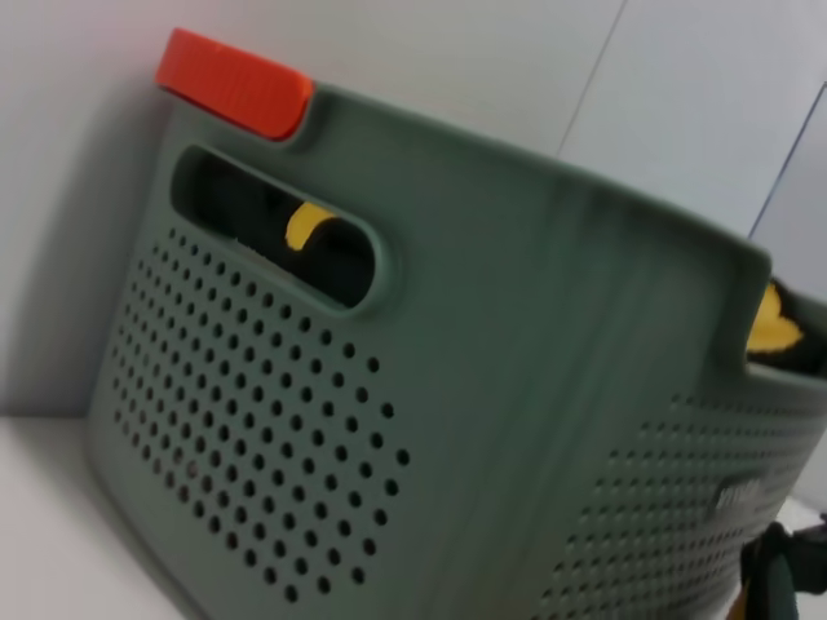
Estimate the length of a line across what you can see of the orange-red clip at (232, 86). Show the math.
Real size ≈ 2.5 cm
Edges: (221, 116), (247, 52)
Size in the image = sqrt((247 - 221)^2 + (116 - 52)^2) = 69 px
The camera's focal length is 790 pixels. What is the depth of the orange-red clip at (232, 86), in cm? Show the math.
Depth = focal length * real size / size in the image = 790 * 2.5 / 69 = 28.6 cm
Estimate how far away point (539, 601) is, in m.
0.265
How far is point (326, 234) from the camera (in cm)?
26.9
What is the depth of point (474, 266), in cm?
22.9
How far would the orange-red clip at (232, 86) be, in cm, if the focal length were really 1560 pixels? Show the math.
Depth = focal length * real size / size in the image = 1560 * 2.5 / 69 = 56.5 cm
